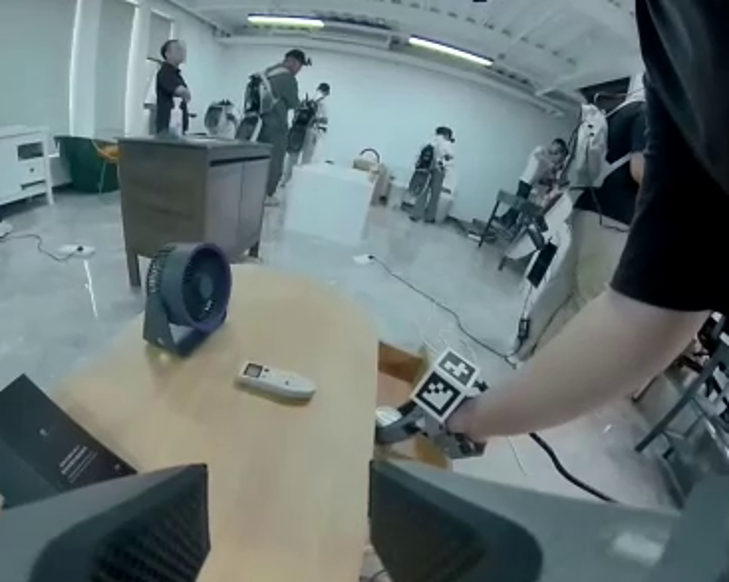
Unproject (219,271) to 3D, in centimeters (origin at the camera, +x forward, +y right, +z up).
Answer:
(47.8, -24.9, 3.8)

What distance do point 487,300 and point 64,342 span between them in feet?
8.98

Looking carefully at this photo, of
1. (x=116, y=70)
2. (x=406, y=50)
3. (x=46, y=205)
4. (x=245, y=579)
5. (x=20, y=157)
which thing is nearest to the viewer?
(x=245, y=579)

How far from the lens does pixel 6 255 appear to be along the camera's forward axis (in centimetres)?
101.3

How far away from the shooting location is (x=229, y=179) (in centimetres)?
119.4

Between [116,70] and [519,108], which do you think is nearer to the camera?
[116,70]

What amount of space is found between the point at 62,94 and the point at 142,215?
294.6 centimetres

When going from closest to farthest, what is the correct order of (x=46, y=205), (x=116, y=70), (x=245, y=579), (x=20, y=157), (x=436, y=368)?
(x=245, y=579) < (x=436, y=368) < (x=20, y=157) < (x=46, y=205) < (x=116, y=70)

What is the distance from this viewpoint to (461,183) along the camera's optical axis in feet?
16.67

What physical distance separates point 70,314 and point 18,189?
1.98m

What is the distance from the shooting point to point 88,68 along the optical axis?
201.1cm

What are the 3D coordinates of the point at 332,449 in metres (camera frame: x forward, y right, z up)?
(0.389, -0.037, -0.224)

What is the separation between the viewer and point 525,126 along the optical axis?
457.7 cm

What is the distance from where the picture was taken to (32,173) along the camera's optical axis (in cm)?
152.8

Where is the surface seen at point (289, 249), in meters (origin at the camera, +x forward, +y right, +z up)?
(2.180, -0.552, 0.319)

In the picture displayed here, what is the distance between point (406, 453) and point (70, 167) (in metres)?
3.80

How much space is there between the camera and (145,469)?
0.26 m

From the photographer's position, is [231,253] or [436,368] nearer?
[436,368]

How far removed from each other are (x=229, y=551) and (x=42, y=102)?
157.79 inches

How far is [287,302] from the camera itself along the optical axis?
695 millimetres

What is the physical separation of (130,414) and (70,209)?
2821 millimetres

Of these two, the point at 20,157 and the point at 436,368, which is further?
the point at 20,157

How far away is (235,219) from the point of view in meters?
1.38
